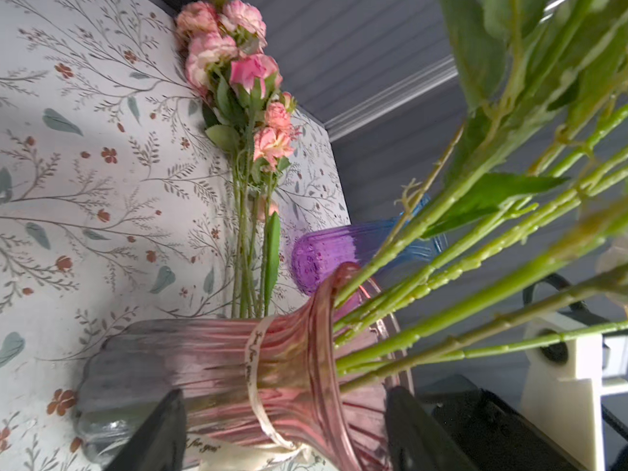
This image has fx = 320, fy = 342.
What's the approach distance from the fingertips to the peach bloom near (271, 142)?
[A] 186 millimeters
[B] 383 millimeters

B

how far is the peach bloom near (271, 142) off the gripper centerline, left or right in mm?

15 millimeters left

